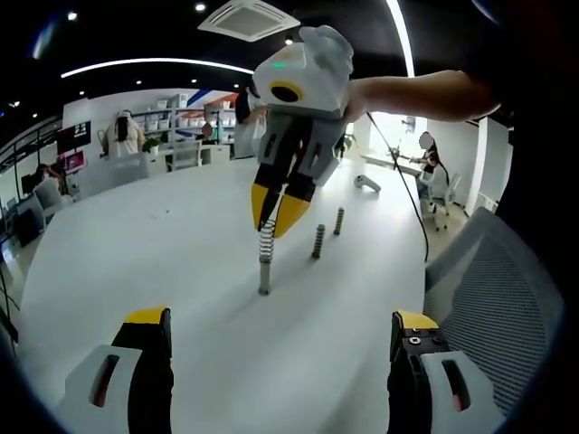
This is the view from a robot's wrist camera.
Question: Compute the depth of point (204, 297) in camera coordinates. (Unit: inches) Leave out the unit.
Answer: 8.6

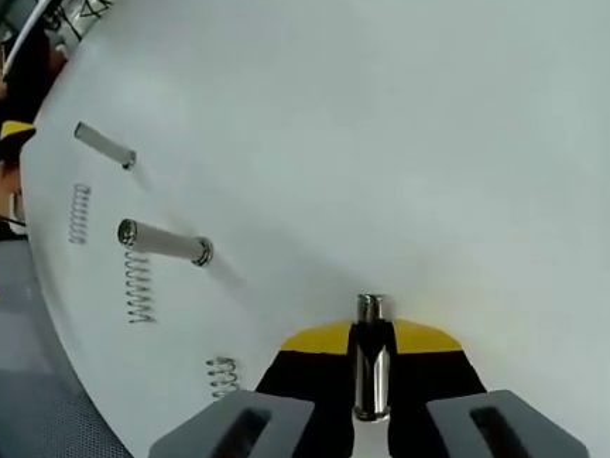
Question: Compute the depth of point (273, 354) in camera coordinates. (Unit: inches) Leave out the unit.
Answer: 5.4

